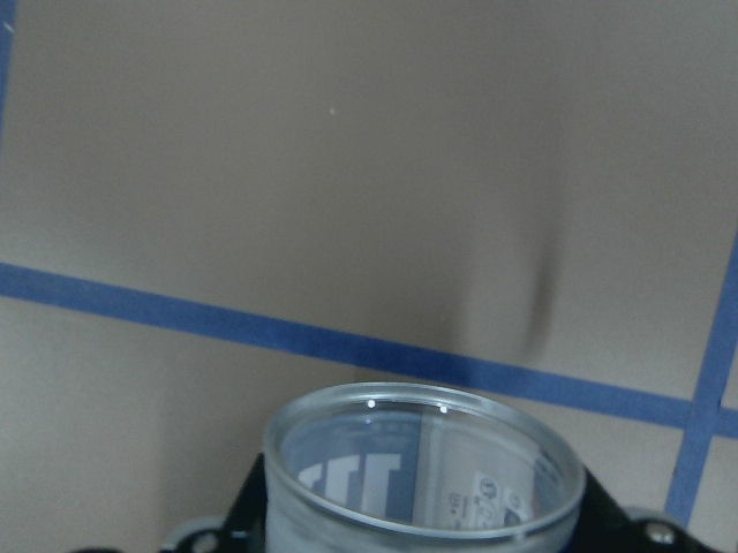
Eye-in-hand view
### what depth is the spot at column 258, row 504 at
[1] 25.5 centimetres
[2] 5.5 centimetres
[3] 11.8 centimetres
3

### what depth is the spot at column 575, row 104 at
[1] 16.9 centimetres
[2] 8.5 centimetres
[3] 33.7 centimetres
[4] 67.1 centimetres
1

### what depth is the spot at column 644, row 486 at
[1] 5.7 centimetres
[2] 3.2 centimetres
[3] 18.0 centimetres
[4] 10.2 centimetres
3

